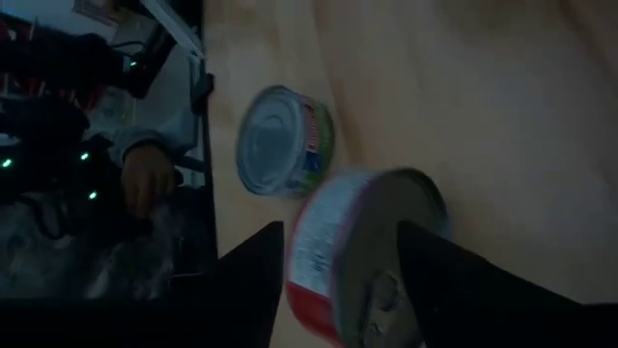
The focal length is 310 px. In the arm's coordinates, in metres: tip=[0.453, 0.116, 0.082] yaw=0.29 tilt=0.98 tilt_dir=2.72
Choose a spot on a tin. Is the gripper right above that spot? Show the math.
Tin: pixel (362, 243)
Spot straight below the gripper: (345, 229)
Offset right in the picture ≈ 0.001 m
Offset up in the picture ≈ -0.004 m
Picture right, in the arm's axes = (cos(yaw), sin(yaw)) = (cos(0.29), sin(0.29)) = (0.958, 0.286)
Picture up, in the arm's axes = (-sin(yaw), cos(yaw)) = (-0.286, 0.958)
Move = offset right · picture right + offset up · picture up = 0.001 · (0.958, 0.286) + (-0.004) · (-0.286, 0.958) = (0.002, -0.004) m
Goal = tip + move = (0.453, 0.116) + (0.002, -0.004) = (0.455, 0.112) m
Distance to move = √(0.002² + (-0.004)²) = 0.004 m
Lined up (within 0.02 m)? 0.004 < 0.02, so yes
